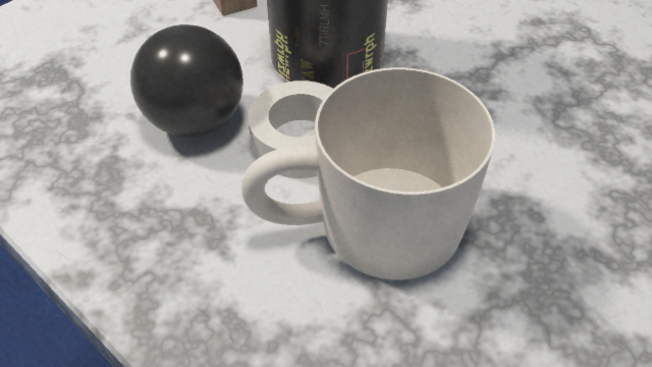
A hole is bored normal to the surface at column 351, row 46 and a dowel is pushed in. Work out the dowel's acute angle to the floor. 0 deg.
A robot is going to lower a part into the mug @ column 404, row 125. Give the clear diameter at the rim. 2.8 inches.
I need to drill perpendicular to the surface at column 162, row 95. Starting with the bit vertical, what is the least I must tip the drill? 64 deg.
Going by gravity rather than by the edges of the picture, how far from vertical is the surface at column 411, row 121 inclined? 3 deg.
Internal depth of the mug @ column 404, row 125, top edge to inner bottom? 2.4 inches.
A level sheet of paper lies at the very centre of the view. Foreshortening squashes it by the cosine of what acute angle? 41 deg.
